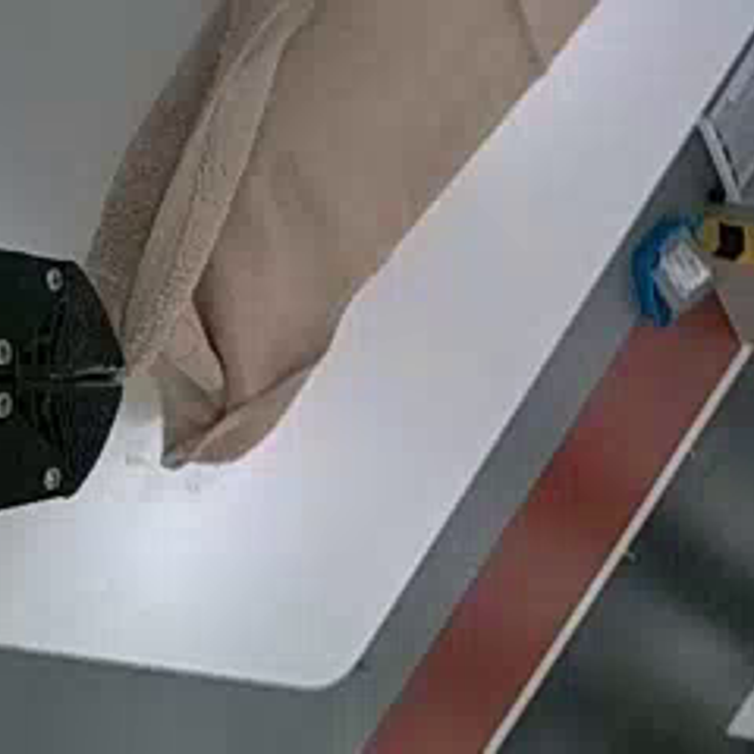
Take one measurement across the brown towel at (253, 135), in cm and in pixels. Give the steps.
Physical size ≈ 17.1 cm
Endpoints: (176, 77), (397, 244)
Size in the image = sqrt((397 - 176)^2 + (244 - 77)^2) = 277 px
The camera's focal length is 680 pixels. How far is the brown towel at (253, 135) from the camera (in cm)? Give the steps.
Distance = focal length * physical size / size in the image = 680 * 17.1 / 277 = 42.0 cm
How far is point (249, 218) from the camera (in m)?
0.387
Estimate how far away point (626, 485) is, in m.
2.682
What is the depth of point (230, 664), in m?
0.539
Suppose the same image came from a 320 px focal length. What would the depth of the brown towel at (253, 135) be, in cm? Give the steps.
Distance = focal length * physical size / size in the image = 320 * 17.1 / 277 = 19.8 cm
